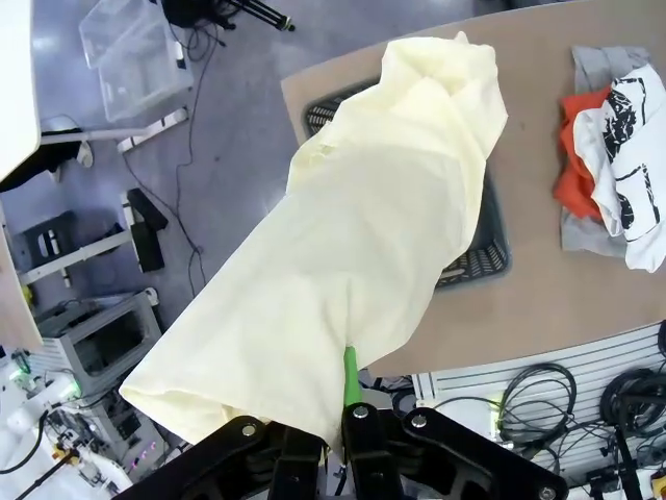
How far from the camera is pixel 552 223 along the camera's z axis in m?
0.548

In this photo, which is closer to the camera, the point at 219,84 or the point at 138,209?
the point at 219,84

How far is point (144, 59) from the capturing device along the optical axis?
157.0cm

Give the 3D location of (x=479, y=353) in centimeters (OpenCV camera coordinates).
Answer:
(27.8, 19.3, 65.2)

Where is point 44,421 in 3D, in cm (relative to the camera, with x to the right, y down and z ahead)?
(-141.8, 84.2, 132.6)

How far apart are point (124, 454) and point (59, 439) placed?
669 mm

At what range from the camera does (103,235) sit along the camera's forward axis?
206.5cm

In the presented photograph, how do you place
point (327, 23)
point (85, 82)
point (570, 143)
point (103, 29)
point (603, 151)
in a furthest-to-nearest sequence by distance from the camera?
point (85, 82) > point (103, 29) > point (327, 23) > point (570, 143) > point (603, 151)

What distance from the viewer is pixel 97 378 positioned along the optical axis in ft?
4.914

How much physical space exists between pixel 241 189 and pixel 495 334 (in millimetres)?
1341

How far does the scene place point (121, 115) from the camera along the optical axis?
5.282 feet

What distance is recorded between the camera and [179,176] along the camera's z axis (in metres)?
1.765

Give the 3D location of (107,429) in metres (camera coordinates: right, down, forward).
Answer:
(-1.112, 0.889, 1.490)

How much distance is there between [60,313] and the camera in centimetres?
207.7

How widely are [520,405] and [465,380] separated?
0.532 ft

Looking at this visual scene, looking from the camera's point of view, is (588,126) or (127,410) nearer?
(588,126)

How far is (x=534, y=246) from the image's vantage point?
1.861ft

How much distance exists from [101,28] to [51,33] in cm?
80.5

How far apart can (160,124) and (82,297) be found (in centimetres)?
153.9

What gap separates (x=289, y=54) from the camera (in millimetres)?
1433

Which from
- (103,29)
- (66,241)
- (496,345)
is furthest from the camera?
(66,241)

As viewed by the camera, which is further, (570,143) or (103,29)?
(103,29)

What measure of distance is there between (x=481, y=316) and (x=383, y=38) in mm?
1165
